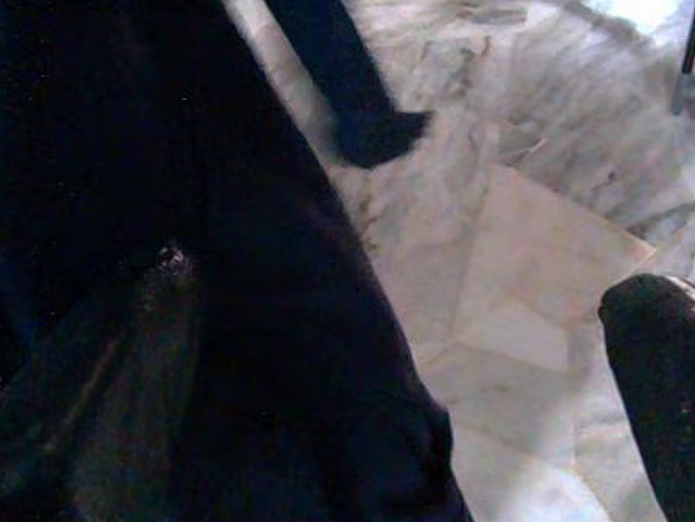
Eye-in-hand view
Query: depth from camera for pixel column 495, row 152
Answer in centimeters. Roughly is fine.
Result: From the viewpoint of this photo, pixel column 495, row 152 is 114 cm away.
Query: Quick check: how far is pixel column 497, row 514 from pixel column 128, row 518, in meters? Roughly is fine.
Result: The estimated distance from pixel column 128, row 518 to pixel column 497, row 514 is 0.75 m.
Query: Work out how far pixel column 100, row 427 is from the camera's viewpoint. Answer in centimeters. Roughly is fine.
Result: Measured from the camera, pixel column 100, row 427 is 6 cm away.
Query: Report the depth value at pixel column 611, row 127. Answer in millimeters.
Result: Pixel column 611, row 127 sits 1108 mm from the camera.
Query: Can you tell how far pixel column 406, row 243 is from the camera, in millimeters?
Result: Pixel column 406, row 243 sits 1043 mm from the camera.
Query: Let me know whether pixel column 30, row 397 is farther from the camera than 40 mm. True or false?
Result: true
